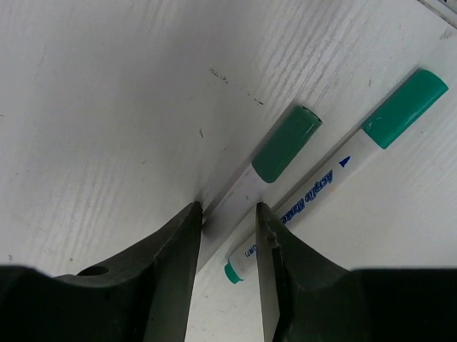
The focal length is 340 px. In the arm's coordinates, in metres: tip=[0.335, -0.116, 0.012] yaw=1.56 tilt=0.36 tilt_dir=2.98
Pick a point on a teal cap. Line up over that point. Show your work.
Teal cap: pixel (413, 97)
Spot straight below the gripper: (227, 211)
Error right in the image ≈ 0.069 m
Error up in the image ≈ 0.053 m
Image right, in the arm's axes = (cos(yaw), sin(yaw)) = (cos(1.56), sin(1.56)) = (0.011, 1.000)
Image up, in the arm's axes = (-sin(yaw), cos(yaw)) = (-1.000, 0.011)
Move = error right × image right + error up × image up = 0.069 × (0.011, 1.000) + 0.053 × (-1.000, 0.011) = (-0.052, 0.070) m
New position = tip + move = (0.335, -0.116) + (-0.052, 0.070) = (0.283, -0.046) m
Length of the move = √((-0.052)² + 0.070²) = 0.087 m
Lined up to begin with (within 0.02 m)? 0.087 ≥ 0.02, so no
